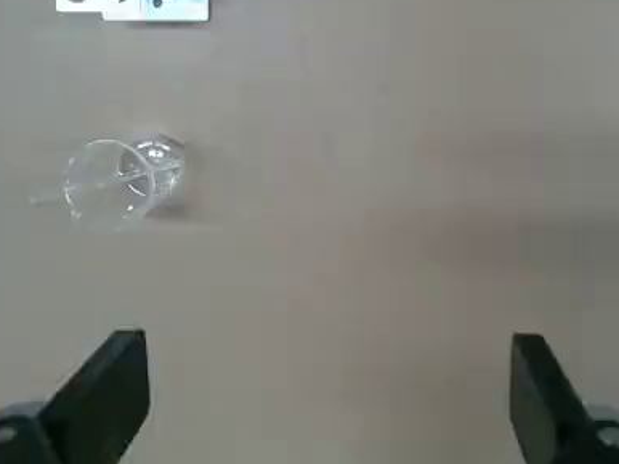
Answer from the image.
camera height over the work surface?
604 mm
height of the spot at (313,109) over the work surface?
0 mm
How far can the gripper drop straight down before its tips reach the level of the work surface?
453 mm
